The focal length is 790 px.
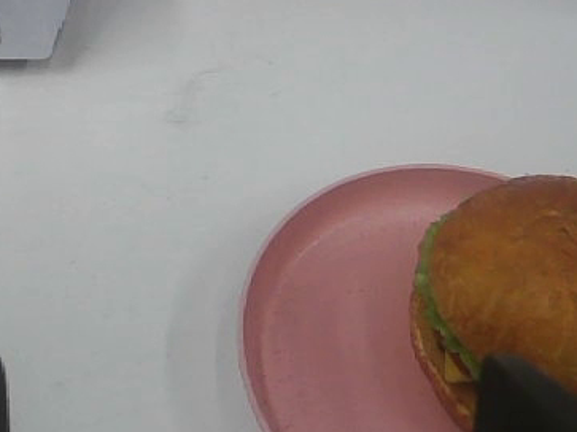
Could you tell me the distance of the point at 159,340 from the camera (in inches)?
15.63

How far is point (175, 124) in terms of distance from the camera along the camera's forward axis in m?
0.49

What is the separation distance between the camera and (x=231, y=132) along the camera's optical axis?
491 mm

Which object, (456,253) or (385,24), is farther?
(385,24)

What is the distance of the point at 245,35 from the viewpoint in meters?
0.55

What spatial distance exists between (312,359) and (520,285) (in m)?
0.12

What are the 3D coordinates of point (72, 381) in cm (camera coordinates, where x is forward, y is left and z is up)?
(38.1, 10.5, -8.0)

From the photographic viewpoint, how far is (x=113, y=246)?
43.3cm

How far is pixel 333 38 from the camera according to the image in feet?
1.81

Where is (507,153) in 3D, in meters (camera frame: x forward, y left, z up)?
(0.487, -0.131, 0.038)

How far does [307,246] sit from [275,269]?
0.03 metres

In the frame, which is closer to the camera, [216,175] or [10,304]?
[10,304]

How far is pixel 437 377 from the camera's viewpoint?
34.8 centimetres

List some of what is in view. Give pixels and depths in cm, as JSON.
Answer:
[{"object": "burger", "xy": [555, 291], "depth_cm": 30.4}, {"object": "pink plate", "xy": [331, 361], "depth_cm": 38.3}]

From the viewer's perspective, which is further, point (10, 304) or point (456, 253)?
point (10, 304)

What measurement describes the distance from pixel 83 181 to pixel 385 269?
0.603 ft

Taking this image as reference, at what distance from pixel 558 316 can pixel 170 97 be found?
0.30m

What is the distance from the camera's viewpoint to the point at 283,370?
1.237ft
